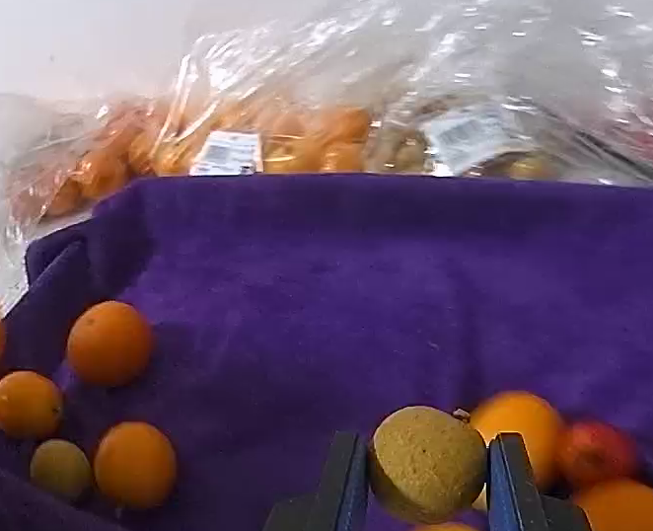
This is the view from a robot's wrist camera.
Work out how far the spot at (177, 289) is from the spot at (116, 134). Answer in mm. about 195 millimetres
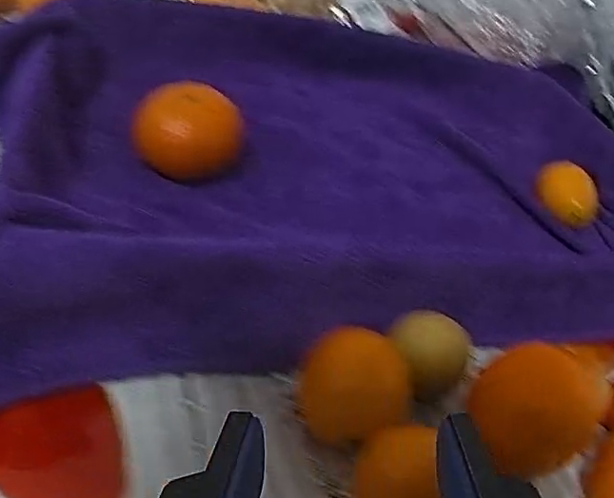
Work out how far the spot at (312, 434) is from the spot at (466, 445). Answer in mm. about 72 millimetres
